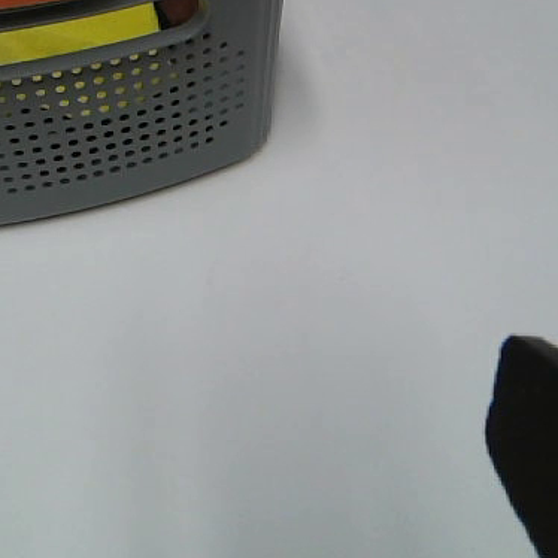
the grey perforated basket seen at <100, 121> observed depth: 40.9 centimetres
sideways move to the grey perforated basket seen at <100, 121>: 5.1 centimetres left
